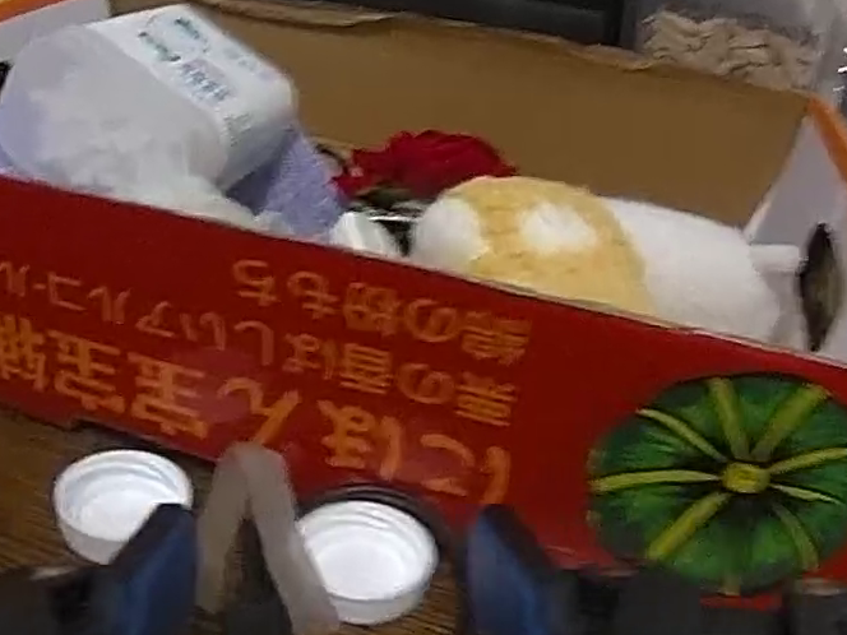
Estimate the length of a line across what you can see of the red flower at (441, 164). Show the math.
Actual size ≈ 5.1 cm
Endpoints: (348, 164), (509, 164)
Apparent size = 509 − 348 = 161 px
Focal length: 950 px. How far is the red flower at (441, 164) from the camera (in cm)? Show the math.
Distance from the camera = focal length × actual size ÷ apparent size = 950 × 5.1 ÷ 161 = 30.1 cm
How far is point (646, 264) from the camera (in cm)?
24.2
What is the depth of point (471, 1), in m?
0.512
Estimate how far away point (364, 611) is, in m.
0.185
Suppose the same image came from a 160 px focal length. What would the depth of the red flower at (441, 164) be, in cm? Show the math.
Distance from the camera = focal length × actual size ÷ apparent size = 160 × 5.1 ÷ 161 = 5.1 cm
